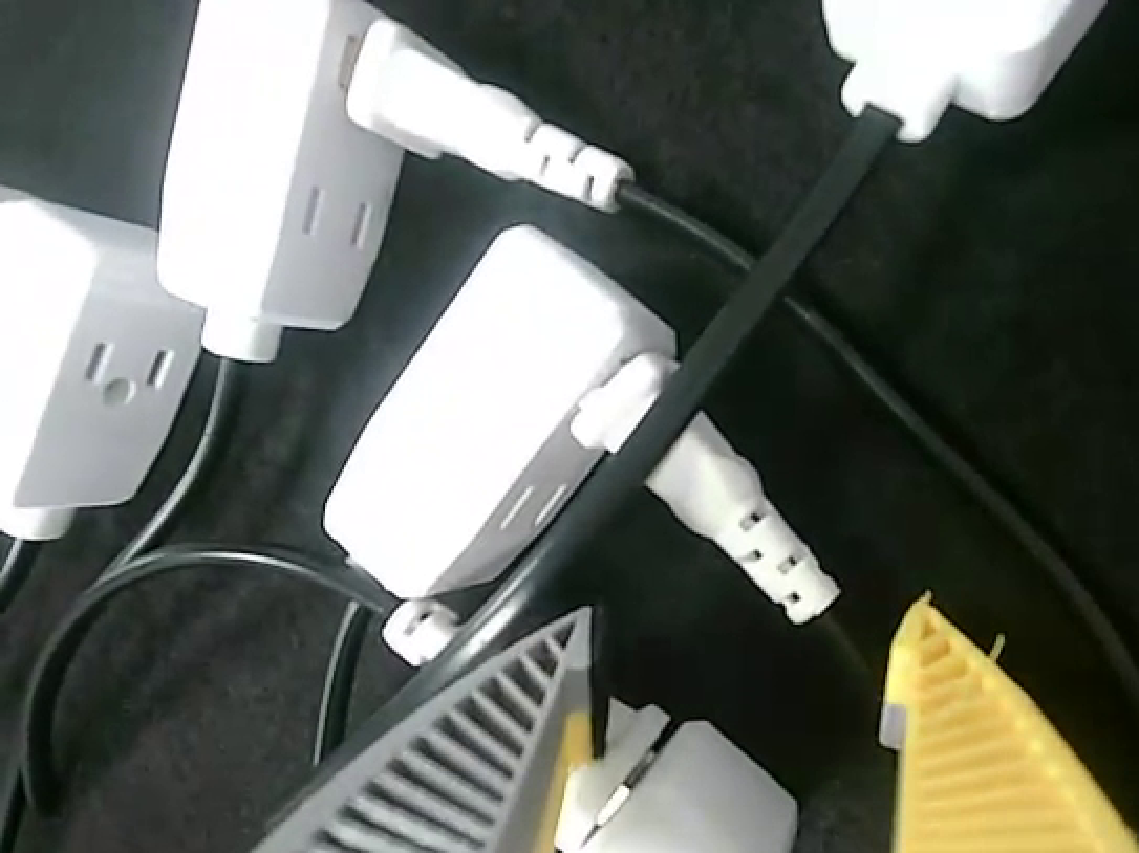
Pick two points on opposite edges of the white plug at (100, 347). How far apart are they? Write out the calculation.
True size ≈ 4.9 cm
Opposite edges: (100, 216), (100, 506)
Size in the image = 506 − 216 = 290 px
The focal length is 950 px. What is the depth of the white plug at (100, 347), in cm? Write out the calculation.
Distance from the camera = focal length × true size / size in the image = 950 × 4.9 / 290 = 16.1 cm
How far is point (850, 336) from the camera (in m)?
0.130
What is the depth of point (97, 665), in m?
0.181
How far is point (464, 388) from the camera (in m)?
0.120
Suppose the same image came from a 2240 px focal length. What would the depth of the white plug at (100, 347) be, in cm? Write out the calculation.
Distance from the camera = focal length × true size / size in the image = 2240 × 4.9 / 290 = 37.8 cm
